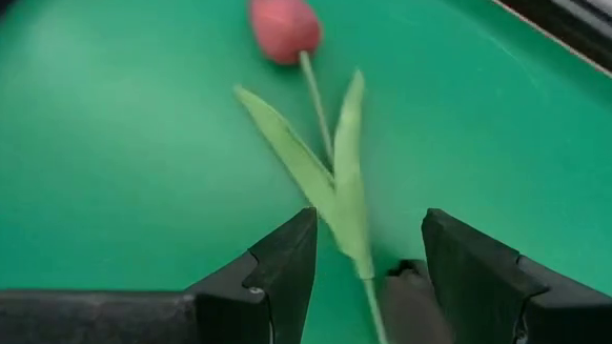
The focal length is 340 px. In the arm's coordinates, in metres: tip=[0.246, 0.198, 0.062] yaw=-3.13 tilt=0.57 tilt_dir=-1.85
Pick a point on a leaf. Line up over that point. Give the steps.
Leaf: at (350, 226)
Spot straight below the gripper: (328, 225)
Error right in the image ≈ 0.010 m
Error up in the image ≈ -0.001 m
Image right, in the arm's axes = (cos(yaw), sin(yaw)) = (cos(-3.13), sin(-3.13)) = (-1.000, -0.012)
Image up, in the arm's axes = (-sin(yaw), cos(yaw)) = (0.012, -1.000)
Move = error right · image right + error up · image up = 0.010 · (-1.000, -0.012) + (-0.001) · (0.012, -1.000) = (-0.010, 0.001) m
Target = tip + move = (0.246, 0.198) + (-0.010, 0.001) = (0.236, 0.199) m
Distance to move = √((-0.010)² + 0.001²) = 0.010 m
Already lined up (within 0.02 m)? 0.010 < 0.02, so yes
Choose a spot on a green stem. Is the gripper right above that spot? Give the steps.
Green stem: at (369, 285)
Spot straight below the gripper: (328, 225)
Error right in the image ≈ 0.022 m
Error up in the image ≈ -0.029 m
Image right, in the arm's axes = (cos(yaw), sin(yaw)) = (cos(-3.13), sin(-3.13)) = (-1.000, -0.012)
Image up, in the arm's axes = (-sin(yaw), cos(yaw)) = (0.012, -1.000)
Move = error right · image right + error up · image up = 0.022 · (-1.000, -0.012) + (-0.029) · (0.012, -1.000) = (-0.022, 0.029) m
Target = tip + move = (0.246, 0.198) + (-0.022, 0.029) = (0.224, 0.227) m
Distance to move = √((-0.022)² + 0.029²) = 0.036 m
Lined up (within 0.02 m)? 0.036 ≥ 0.02, so no
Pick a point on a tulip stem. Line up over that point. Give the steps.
Tulip stem: at (306, 64)
Spot straight below the gripper: (328, 225)
Error right in the image ≈ -0.012 m
Error up in the image ≈ 0.081 m
Image right, in the arm's axes = (cos(yaw), sin(yaw)) = (cos(-3.13), sin(-3.13)) = (-1.000, -0.012)
Image up, in the arm's axes = (-sin(yaw), cos(yaw)) = (0.012, -1.000)
Move = error right · image right + error up · image up = -0.012 · (-1.000, -0.012) + 0.081 · (0.012, -1.000) = (0.013, -0.081) m
Target = tip + move = (0.246, 0.198) + (0.013, -0.081) = (0.259, 0.117) m
Distance to move = √(0.013² + (-0.081)²) = 0.082 m
Already lined up (within 0.02 m)? 0.082 ≥ 0.02, so no
